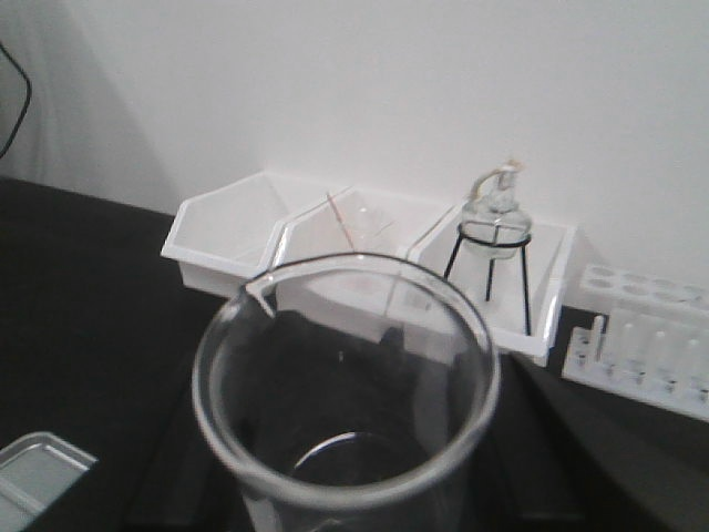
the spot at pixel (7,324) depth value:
64.0 centimetres.
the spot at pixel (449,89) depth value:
70.1 centimetres.
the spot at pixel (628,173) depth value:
64.2 centimetres.
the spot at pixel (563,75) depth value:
64.0 centimetres.
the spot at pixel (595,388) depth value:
56.1 centimetres.
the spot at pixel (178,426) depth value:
8.9 centimetres.
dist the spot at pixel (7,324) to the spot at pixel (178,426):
66.9 centimetres.
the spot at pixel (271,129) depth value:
83.7 centimetres.
